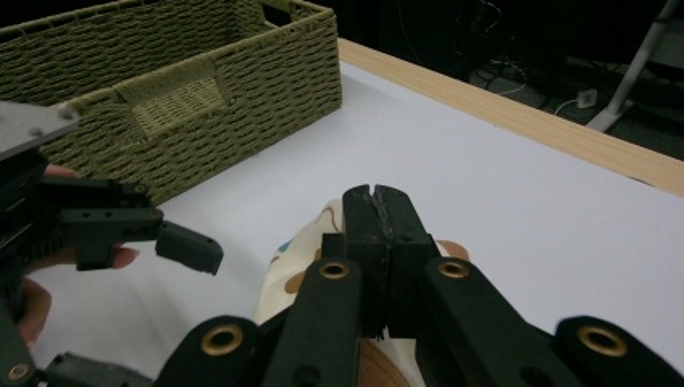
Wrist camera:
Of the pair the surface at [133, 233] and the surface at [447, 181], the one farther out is the surface at [447, 181].
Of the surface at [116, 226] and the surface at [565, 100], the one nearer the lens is the surface at [116, 226].
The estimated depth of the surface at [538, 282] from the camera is 26.2 cm.
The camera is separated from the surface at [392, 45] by 161.0 cm.
